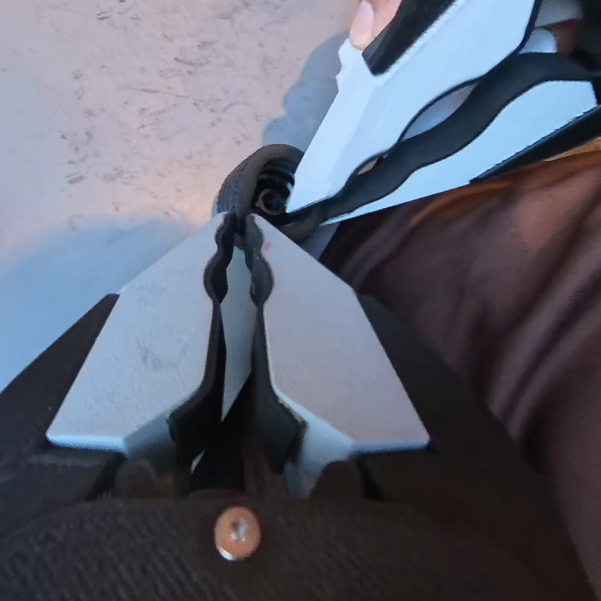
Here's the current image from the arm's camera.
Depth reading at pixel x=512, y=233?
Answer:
6.7 inches
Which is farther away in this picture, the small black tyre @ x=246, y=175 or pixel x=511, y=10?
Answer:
The small black tyre @ x=246, y=175
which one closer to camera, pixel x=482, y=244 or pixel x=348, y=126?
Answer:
Pixel x=348, y=126
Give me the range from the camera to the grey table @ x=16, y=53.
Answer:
5.5 inches
